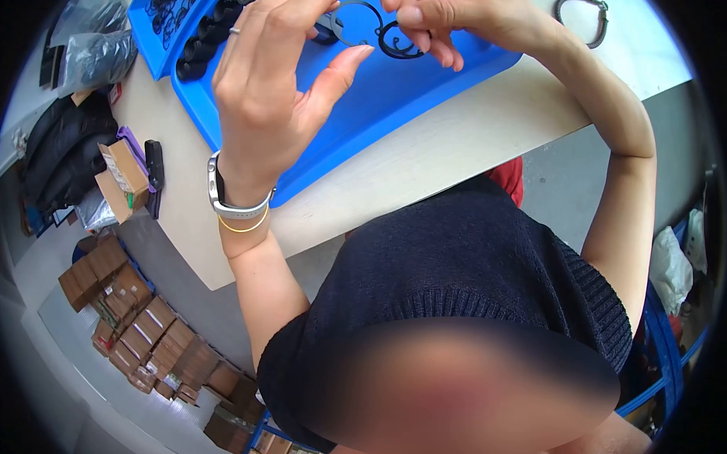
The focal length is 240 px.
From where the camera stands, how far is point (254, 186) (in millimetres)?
156

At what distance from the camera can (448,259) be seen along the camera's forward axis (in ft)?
0.675

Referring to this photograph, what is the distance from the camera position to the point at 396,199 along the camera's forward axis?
0.948ft

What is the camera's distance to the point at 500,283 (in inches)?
6.61

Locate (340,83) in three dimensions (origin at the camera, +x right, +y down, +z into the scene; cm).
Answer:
(-1.3, -8.5, 12.2)

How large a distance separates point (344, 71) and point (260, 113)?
60mm

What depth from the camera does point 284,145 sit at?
128 mm

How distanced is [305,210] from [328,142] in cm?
12.7

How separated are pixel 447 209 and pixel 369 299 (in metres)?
0.123

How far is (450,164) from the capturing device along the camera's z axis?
0.247 meters

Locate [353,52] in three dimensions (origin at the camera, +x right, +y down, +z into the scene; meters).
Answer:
(-0.005, -0.103, 0.114)

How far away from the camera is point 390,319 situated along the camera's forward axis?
7.25 inches

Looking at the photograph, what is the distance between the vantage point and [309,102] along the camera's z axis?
0.405ft

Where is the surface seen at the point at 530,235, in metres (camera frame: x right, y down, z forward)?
(0.161, 0.009, 0.189)

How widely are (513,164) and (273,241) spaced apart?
424 mm

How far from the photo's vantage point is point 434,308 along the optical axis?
0.171 meters
